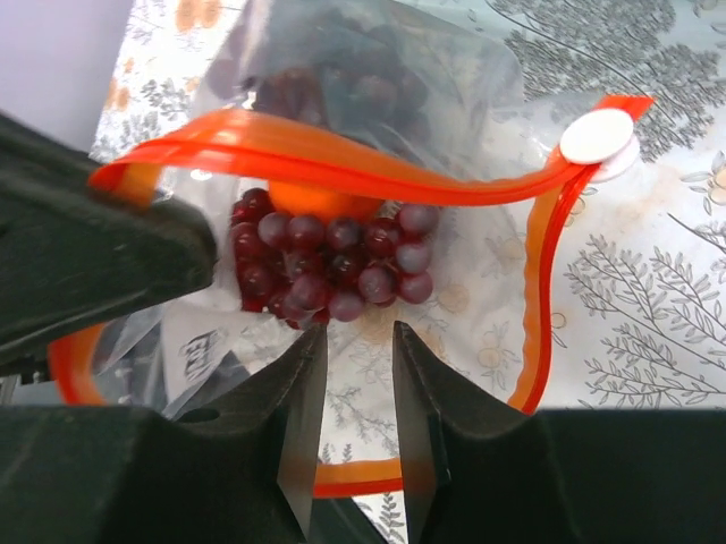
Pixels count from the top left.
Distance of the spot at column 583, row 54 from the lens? About 22.0 centimetres.
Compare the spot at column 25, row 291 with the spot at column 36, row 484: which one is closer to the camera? Should be the spot at column 36, row 484.
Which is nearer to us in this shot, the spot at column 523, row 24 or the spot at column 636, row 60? The spot at column 636, row 60 is nearer the lens.
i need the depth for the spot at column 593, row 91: The camera is 21.7 centimetres from the spot at column 593, row 91.
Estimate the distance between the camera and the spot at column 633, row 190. Roughly 20.6 centimetres.
